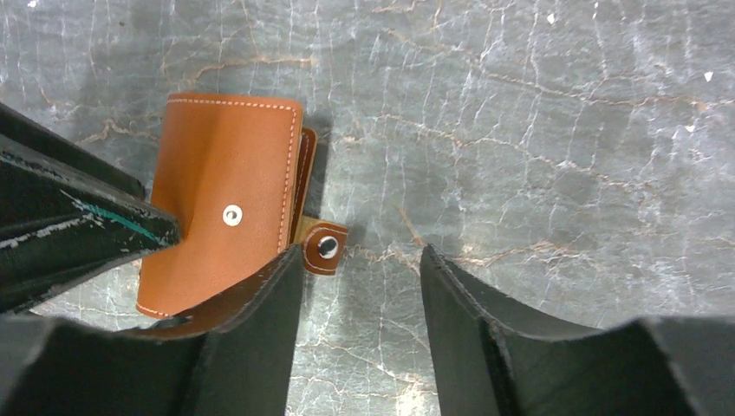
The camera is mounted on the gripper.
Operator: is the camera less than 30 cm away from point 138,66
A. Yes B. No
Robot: A. Yes
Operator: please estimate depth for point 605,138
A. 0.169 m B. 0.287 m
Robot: A. 0.169 m
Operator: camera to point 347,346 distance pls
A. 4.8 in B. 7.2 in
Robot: B. 7.2 in
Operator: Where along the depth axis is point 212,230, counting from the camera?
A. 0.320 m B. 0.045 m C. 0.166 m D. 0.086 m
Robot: C. 0.166 m
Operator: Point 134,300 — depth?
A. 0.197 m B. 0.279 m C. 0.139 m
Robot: A. 0.197 m
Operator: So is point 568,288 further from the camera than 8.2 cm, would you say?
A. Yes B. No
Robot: A. Yes
